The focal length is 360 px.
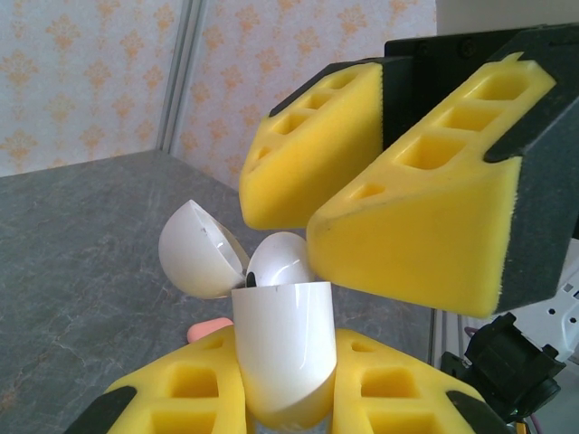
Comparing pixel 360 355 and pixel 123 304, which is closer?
pixel 360 355

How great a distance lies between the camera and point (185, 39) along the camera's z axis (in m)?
0.78

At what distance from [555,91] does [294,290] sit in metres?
0.06

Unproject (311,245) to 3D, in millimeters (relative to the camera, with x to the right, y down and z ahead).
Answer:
(5, 6, 73)

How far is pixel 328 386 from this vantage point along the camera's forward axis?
67 mm

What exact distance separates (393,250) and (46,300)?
44.3 centimetres

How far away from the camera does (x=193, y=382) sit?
0.228ft

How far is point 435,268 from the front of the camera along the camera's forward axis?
67mm

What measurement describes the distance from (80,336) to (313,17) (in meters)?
0.66

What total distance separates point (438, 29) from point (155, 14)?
738 mm

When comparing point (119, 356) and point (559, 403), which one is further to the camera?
point (559, 403)

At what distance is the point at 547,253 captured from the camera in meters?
0.07

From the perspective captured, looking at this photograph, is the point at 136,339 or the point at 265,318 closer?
the point at 265,318

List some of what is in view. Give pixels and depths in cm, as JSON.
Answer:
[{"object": "white charging case", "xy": [285, 353], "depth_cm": 6.5}]

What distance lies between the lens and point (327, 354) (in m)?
0.07

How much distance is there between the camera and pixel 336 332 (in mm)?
85

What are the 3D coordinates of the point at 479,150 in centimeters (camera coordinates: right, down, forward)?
(3.5, -1.2, 6.3)

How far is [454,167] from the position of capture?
0.207 ft
